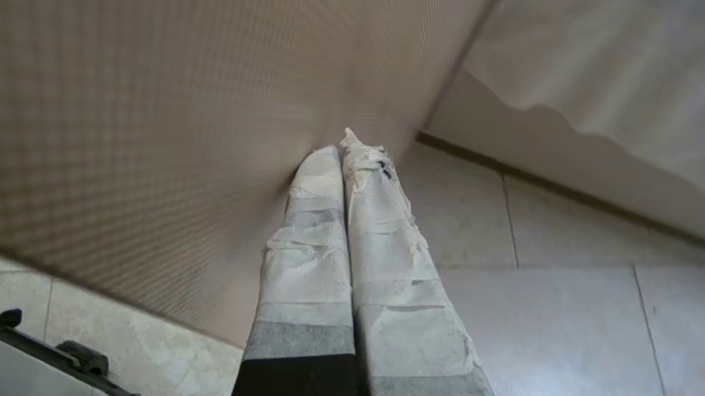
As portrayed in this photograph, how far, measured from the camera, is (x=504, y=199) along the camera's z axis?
878 millimetres

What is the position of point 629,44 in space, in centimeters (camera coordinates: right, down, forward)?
(28.0, -15.7, 53.5)

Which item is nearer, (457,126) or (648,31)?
(648,31)

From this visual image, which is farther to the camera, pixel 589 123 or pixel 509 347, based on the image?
pixel 509 347

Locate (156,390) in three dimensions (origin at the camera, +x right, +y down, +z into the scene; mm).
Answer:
(-288, 283, 716)

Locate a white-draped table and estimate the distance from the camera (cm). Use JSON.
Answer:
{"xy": [648, 42], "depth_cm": 52.4}

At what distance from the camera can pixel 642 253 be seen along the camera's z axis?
87.0 centimetres

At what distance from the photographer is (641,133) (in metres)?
0.65

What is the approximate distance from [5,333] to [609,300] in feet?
2.78

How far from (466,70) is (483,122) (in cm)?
12.7

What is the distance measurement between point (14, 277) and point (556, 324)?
85.5 cm

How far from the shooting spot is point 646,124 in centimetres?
62.8

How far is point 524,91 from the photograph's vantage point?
2.132 feet

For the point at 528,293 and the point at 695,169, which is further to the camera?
the point at 528,293

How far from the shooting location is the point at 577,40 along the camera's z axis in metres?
0.55

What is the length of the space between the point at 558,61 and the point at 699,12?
135 millimetres

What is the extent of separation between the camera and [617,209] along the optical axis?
87.7cm

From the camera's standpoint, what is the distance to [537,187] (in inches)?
35.00

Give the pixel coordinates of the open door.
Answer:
[106, 73]
